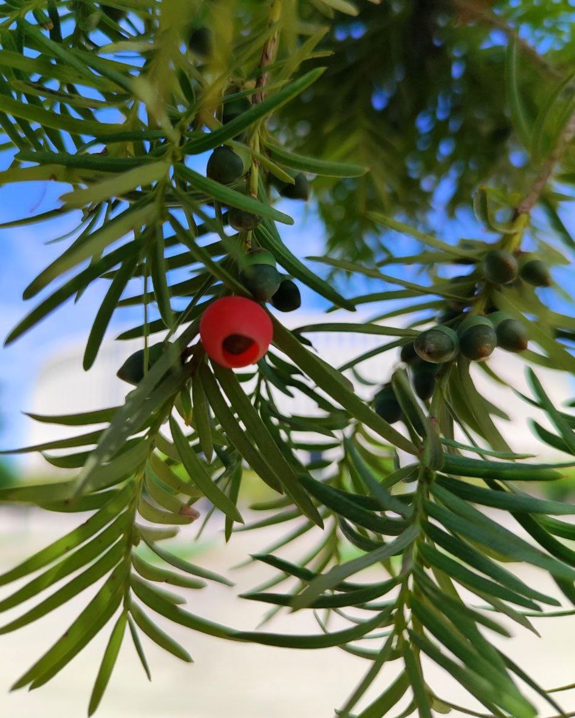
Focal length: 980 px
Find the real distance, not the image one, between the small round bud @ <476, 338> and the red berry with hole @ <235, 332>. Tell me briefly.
approx 3.6 centimetres
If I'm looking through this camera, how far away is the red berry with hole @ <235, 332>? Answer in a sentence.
Its depth is about 11.5 centimetres.
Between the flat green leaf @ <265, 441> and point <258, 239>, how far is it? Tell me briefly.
Around 2.9 centimetres, point to point.
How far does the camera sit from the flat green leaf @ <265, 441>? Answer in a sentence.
I'd say 12.2 centimetres.
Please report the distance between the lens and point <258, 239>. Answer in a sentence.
That's 13.5 centimetres.
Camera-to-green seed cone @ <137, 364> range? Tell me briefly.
Roughly 13.0 centimetres.
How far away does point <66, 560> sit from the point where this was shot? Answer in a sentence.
Point <66, 560> sits about 12.7 centimetres away.
